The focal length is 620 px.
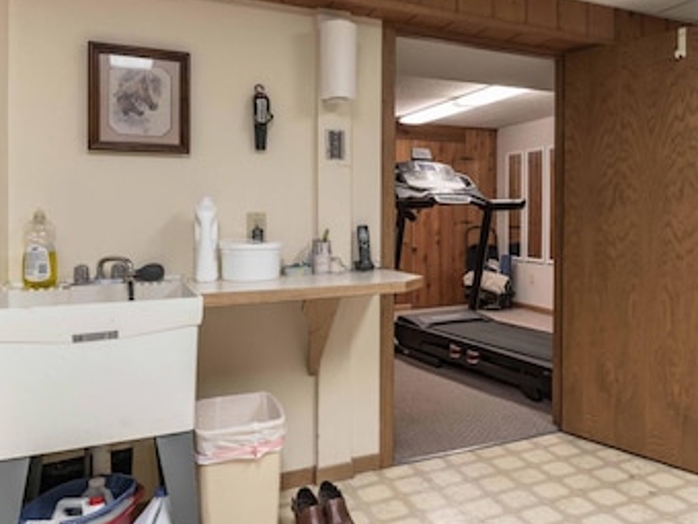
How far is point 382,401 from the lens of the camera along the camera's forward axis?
9.81 ft

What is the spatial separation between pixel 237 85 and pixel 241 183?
1.34 feet

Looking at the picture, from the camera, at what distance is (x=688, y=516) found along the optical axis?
7.55ft

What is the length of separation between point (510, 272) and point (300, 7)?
522 cm

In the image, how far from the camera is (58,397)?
190 centimetres

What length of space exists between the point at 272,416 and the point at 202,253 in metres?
0.65

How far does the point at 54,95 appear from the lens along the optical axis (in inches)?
97.2

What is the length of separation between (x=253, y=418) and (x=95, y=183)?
1.06 m

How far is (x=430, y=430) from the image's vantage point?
11.4ft

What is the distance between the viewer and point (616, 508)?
2.42 meters

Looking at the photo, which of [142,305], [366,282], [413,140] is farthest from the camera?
[413,140]

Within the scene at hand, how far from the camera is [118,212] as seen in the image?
2.56 meters

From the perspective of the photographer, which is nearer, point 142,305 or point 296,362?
point 142,305

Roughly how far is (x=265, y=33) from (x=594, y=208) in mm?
1813

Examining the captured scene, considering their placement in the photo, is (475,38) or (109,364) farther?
(475,38)

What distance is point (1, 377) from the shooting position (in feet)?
6.07

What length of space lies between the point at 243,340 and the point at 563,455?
1.64m

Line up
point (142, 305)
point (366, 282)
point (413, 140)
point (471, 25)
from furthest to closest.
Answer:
point (413, 140)
point (471, 25)
point (366, 282)
point (142, 305)

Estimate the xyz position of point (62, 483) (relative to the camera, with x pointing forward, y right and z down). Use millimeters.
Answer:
(2427, -950, 750)

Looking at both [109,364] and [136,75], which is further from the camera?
[136,75]

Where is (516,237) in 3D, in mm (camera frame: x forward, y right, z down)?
(7319, 2052, -298)

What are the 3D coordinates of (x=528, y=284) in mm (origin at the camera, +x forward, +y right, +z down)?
(7022, 2110, 268)

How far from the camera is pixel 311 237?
279 cm
